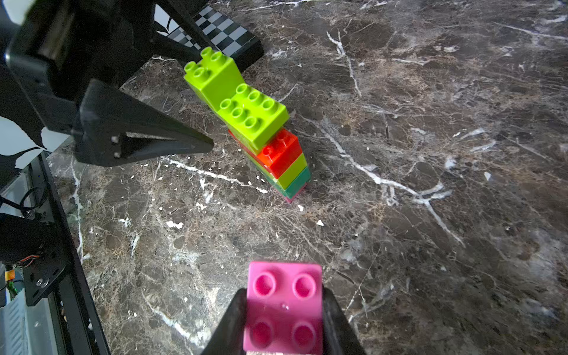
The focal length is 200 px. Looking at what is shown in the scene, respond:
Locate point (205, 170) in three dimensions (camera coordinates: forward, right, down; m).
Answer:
(0.306, -0.117, -0.017)

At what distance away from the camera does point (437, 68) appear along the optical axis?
0.26 metres

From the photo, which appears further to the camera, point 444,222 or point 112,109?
point 444,222

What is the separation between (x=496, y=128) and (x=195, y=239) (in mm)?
360

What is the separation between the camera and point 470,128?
8.39 inches

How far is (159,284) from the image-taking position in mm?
248

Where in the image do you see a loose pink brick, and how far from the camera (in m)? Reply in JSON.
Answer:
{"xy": [284, 295], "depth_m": 0.081}

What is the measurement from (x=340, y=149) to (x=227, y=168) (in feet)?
0.53

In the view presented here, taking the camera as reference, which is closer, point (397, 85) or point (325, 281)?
point (325, 281)

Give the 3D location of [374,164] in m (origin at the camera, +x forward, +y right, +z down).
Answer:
(0.229, 0.107, -0.020)

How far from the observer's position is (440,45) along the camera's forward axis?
271 millimetres

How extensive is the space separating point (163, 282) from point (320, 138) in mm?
264

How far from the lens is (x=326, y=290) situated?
8.8 centimetres

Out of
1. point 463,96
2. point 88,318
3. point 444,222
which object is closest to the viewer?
point 444,222

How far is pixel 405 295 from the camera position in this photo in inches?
6.75

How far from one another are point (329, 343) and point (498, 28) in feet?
1.31

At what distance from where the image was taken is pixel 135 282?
0.26 m

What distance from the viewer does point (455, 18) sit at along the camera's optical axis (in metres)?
0.28
